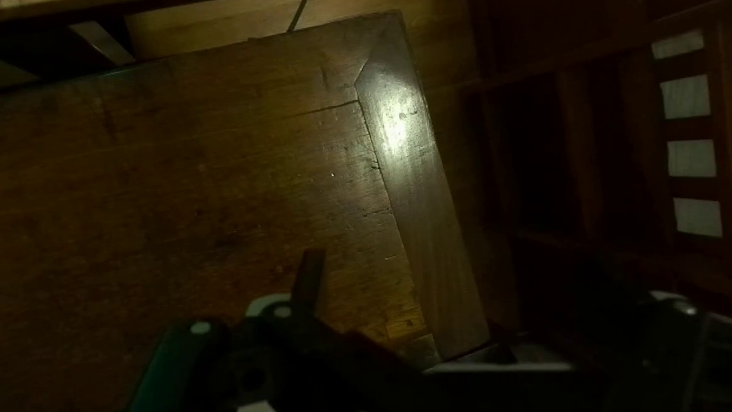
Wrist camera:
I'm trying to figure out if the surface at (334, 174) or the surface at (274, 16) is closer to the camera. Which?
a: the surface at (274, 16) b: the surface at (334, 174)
b
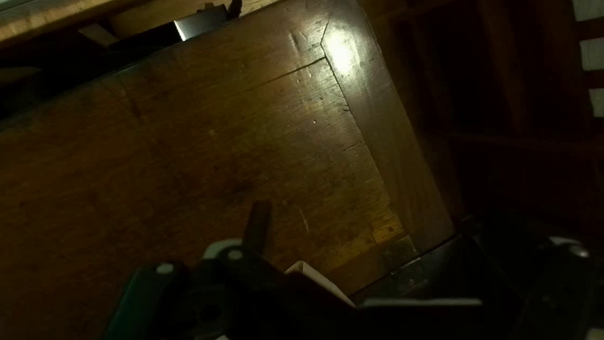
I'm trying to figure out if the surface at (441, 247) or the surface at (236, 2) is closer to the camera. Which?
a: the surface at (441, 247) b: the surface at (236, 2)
a
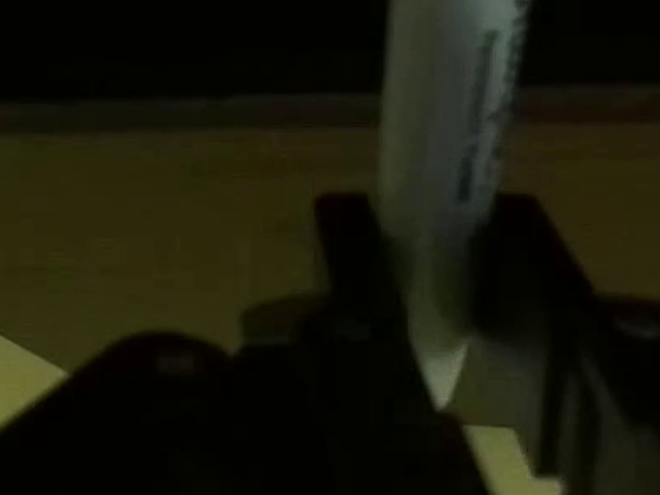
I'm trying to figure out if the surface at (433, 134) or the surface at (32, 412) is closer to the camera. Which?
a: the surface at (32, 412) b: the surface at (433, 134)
a
